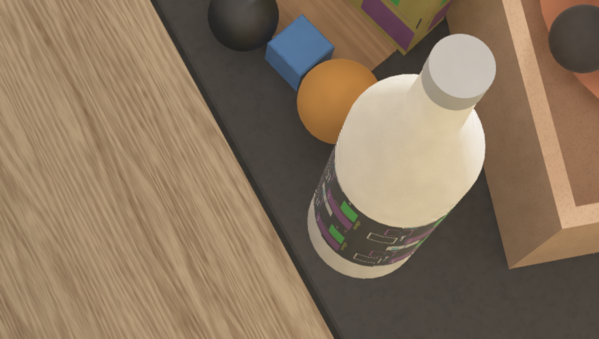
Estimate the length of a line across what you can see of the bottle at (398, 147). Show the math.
Actual span ~ 7.4 cm
Opposite edges: (352, 107), (459, 200)
Apparent span = sqrt((459 - 352)**2 + (200 - 107)**2) = 142 px
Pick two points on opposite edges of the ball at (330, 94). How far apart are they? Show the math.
Actual span ~ 5.3 cm
Opposite edges: (307, 129), (353, 61)
Apparent span = sqrt((353 - 307)**2 + (129 - 61)**2) = 82 px
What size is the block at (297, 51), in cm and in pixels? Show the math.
Actual span ~ 4.0 cm
Opposite edges: (277, 71), (319, 31)
Apparent span = sqrt((319 - 277)**2 + (71 - 31)**2) = 58 px
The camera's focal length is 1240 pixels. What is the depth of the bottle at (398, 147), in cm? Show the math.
Distance = focal length * actual span / apparent span = 1240 * 7.4 / 142 = 64.6 cm
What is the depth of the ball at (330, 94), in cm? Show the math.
Distance = focal length * actual span / apparent span = 1240 * 5.3 / 82 = 80.1 cm
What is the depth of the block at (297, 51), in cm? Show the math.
Distance = focal length * actual span / apparent span = 1240 * 4.0 / 58 = 85.5 cm
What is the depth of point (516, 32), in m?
0.75
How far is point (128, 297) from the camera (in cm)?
172.4
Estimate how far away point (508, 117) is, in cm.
77.7
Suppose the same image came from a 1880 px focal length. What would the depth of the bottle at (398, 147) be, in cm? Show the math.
Distance = focal length * actual span / apparent span = 1880 * 7.4 / 142 = 98.0 cm
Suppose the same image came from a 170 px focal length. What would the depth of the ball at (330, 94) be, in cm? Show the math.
Distance = focal length * actual span / apparent span = 170 * 5.3 / 82 = 11.0 cm
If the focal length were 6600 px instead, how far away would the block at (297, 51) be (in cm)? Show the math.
Distance = focal length * actual span / apparent span = 6600 * 4.0 / 58 = 455.2 cm
